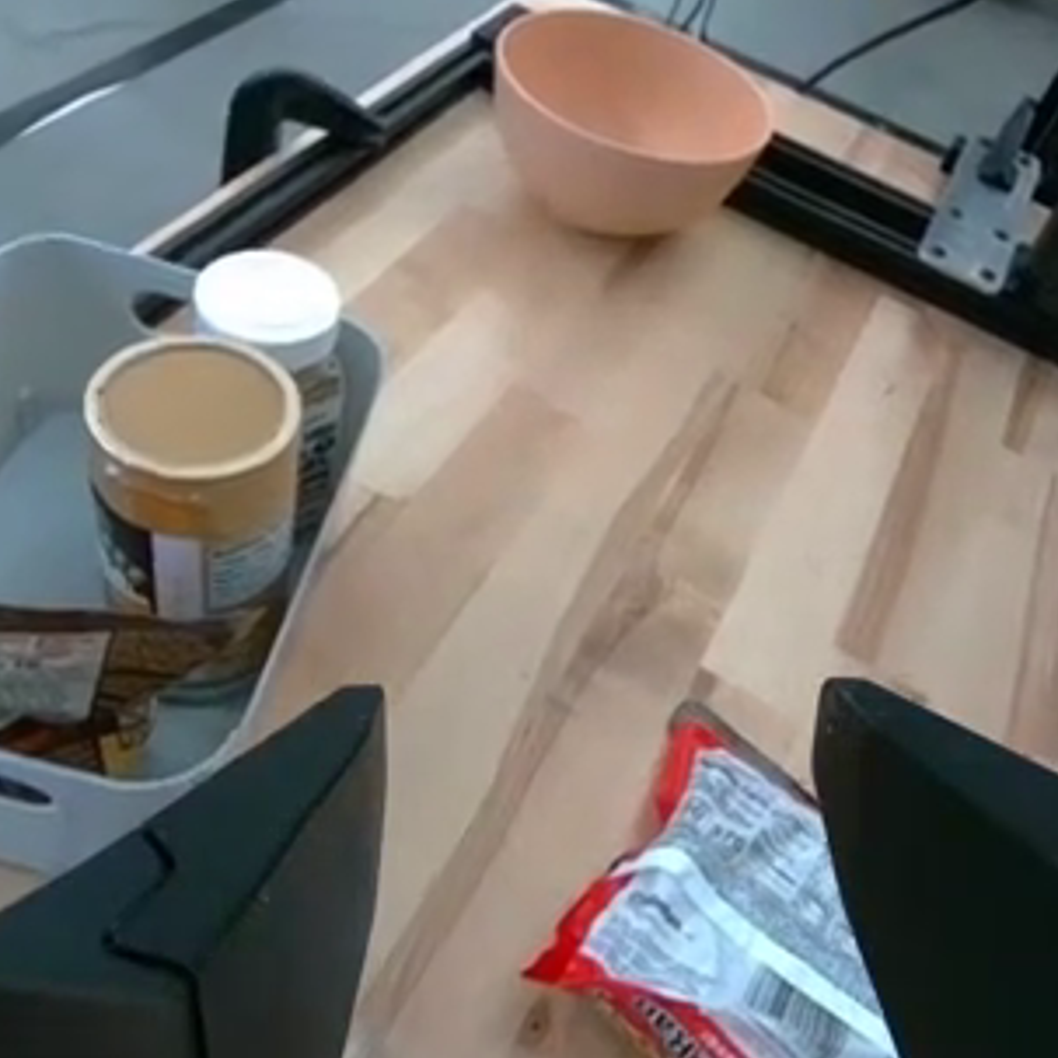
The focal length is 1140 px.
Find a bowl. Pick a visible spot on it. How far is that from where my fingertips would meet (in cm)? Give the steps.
Where the fingertips would meet: pixel (607, 729), depth ≈ 11.0 cm
Bowl: pixel (630, 109), depth ≈ 64.1 cm
Ahead = object depth − fingertip depth = 64.1 − 11.0 = 53.1 cm
Right of the fingertips ≈ 6.2 cm
Down from the fingertips ≈ -25.9 cm
Straight-line distance = √(ahead² + right² + down²) = √(53.1² + 6.2² + (-25.9)²) = 59.4 cm
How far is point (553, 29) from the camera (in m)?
0.610
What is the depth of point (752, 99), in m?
0.603
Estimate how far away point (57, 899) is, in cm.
6.5
